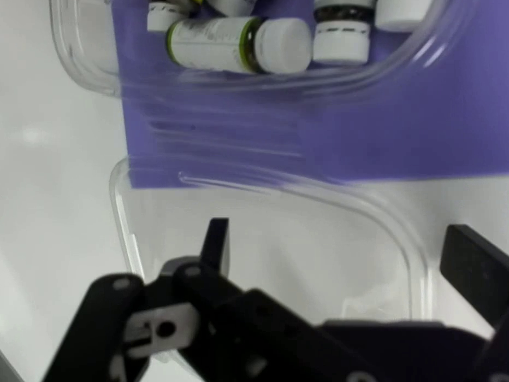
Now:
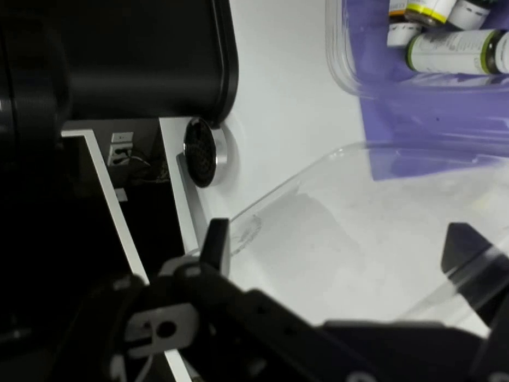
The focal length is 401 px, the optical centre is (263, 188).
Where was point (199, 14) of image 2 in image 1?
out of view
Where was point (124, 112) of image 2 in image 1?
out of view
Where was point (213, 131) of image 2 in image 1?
out of view
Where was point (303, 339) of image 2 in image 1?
on the gripper
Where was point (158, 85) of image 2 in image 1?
out of view
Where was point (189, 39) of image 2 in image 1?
out of view
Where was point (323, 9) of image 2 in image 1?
out of view
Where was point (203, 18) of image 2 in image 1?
out of view
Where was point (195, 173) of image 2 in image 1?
out of view
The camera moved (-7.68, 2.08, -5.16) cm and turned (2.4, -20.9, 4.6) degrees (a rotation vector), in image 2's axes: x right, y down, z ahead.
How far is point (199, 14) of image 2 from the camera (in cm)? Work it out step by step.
Same point in image 1: out of view, so can't triangulate
Estimated depth ≈ 46.9 cm
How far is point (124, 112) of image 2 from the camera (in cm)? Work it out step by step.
Same point in image 1: out of view, so can't triangulate
Estimated depth ≈ 45.0 cm
